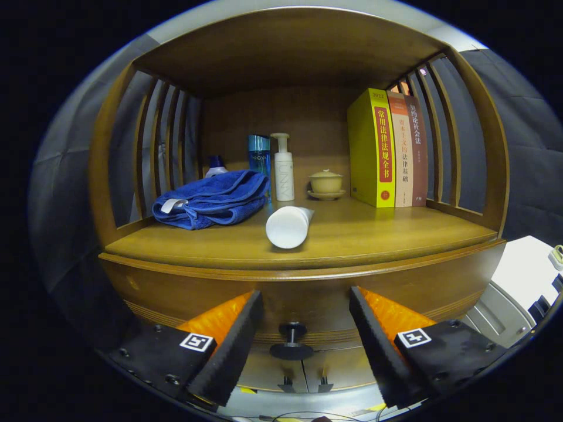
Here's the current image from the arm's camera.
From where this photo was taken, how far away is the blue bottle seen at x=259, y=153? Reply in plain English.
47.6 cm from the camera.
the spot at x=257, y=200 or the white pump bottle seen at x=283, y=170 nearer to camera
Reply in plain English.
The spot at x=257, y=200, it seems.
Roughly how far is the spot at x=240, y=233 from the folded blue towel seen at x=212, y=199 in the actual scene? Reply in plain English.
About 8.8 cm.
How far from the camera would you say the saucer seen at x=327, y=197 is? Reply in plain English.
Close to 47.2 cm.
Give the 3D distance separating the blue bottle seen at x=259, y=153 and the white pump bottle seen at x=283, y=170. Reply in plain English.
Close to 8.2 cm.
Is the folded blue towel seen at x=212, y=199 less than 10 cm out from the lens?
Nope
